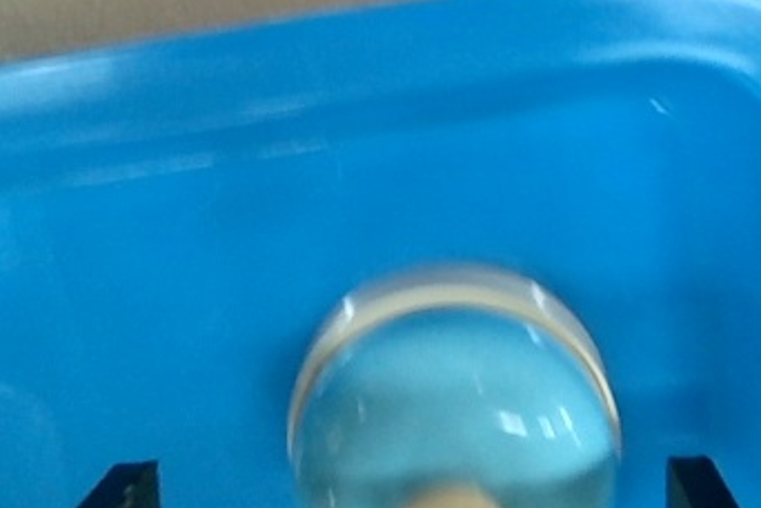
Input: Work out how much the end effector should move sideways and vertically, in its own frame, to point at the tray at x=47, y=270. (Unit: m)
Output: left: 0.074 meters, up: 0.037 meters
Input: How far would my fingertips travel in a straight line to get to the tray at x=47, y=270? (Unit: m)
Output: 0.083 meters
